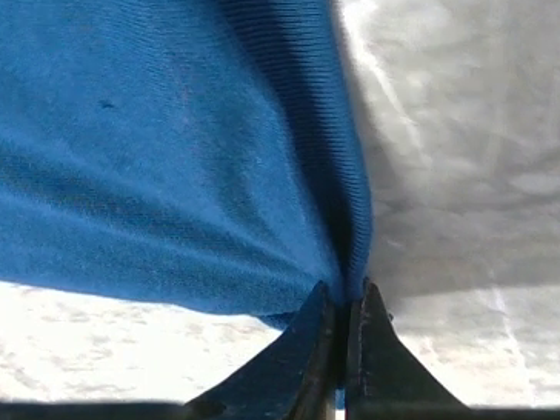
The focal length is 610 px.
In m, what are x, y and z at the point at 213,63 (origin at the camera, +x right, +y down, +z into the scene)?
(-0.011, -0.026, 0.110)

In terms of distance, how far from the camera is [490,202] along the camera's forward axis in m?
0.117

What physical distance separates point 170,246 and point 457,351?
0.265ft

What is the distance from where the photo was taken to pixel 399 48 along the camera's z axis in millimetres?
99

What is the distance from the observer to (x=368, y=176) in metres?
0.122

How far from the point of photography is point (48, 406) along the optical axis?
37 mm

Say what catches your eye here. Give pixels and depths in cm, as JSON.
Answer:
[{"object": "cloth", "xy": [96, 117], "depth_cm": 12.8}]

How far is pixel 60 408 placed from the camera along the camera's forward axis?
0.119 ft

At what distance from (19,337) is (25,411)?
0.210 meters

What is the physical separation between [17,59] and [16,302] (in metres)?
0.108

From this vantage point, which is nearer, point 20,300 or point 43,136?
point 43,136

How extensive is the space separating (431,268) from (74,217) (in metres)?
0.086

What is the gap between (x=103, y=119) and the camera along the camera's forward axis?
0.128 metres

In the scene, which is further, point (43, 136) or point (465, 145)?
point (43, 136)

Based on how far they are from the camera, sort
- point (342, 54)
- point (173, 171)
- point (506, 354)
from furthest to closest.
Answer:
point (506, 354) → point (173, 171) → point (342, 54)

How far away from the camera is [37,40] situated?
118mm

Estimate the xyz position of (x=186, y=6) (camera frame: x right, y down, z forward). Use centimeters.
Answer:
(-1.5, -3.4, 10.4)

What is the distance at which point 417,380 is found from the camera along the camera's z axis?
8.4 cm
